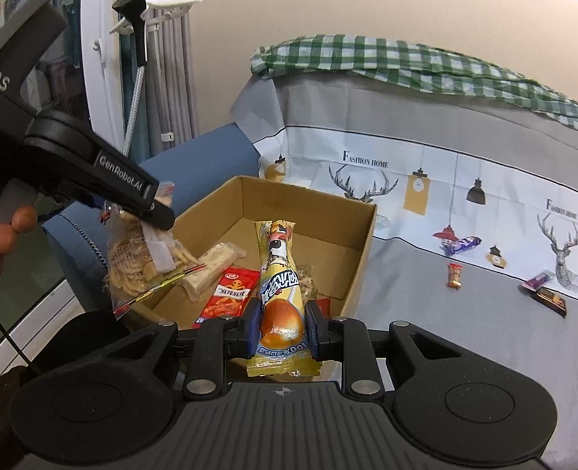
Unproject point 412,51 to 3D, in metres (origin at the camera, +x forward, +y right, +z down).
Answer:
(0.580, 0.333, -0.494)

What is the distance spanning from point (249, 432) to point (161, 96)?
1006 mm

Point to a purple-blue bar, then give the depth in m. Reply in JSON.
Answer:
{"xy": [462, 245], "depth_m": 0.536}

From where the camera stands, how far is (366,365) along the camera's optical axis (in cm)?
6.6

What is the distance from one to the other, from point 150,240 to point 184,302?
0.24 metres

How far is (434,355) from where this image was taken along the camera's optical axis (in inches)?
2.90

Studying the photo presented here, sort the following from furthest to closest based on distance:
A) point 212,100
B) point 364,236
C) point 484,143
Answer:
point 212,100, point 484,143, point 364,236

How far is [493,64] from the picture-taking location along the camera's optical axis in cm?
53.3

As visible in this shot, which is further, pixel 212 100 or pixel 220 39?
pixel 212 100

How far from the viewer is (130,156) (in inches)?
34.19

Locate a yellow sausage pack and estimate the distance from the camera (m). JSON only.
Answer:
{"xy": [278, 285], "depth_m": 0.137}

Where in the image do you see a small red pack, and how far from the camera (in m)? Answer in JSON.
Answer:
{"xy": [455, 276], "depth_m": 0.472}

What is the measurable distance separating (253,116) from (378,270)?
1.729 ft

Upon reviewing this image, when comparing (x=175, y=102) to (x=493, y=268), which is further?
(x=175, y=102)

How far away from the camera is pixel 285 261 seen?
0.15 meters

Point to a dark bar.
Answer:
(552, 301)

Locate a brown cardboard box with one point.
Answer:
(361, 251)

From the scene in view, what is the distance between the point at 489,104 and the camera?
1.752 ft

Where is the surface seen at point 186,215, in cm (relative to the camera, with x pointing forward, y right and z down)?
(42.7, -16.5, -3.1)

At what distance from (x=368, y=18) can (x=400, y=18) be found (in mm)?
103

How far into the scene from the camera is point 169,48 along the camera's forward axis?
0.81m

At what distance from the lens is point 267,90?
0.71 metres
